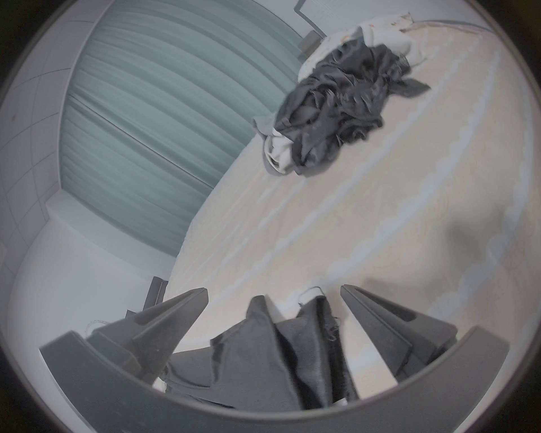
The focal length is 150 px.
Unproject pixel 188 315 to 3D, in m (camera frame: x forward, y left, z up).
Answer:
(0.065, 0.045, -0.054)

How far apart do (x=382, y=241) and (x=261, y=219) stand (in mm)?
208

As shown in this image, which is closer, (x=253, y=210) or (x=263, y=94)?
(x=253, y=210)

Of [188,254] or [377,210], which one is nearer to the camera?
[377,210]

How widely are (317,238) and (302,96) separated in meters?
0.22

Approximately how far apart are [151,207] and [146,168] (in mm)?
547

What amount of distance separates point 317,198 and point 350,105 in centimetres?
15.0

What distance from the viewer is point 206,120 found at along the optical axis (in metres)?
1.13

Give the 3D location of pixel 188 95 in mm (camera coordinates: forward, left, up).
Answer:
(948, 724, 1067)

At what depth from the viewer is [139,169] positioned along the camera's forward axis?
1.26 m

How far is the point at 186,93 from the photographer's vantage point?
93.2 cm

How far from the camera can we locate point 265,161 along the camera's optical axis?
315 millimetres

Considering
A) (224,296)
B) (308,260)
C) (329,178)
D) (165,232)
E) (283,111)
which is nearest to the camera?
(308,260)

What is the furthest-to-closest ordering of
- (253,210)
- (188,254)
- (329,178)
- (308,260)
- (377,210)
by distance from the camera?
(188,254) → (253,210) → (329,178) → (308,260) → (377,210)

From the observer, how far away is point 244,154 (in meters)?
0.95

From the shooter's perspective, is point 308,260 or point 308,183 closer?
point 308,260

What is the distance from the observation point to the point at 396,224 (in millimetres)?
100

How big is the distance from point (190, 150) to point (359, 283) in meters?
1.62

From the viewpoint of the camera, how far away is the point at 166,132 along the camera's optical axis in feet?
3.65

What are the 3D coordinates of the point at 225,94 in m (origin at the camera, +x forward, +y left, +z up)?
(1.011, 0.391, 1.056)

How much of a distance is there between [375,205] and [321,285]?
9.3 centimetres

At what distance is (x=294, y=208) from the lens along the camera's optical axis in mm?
219

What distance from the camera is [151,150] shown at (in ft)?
3.87
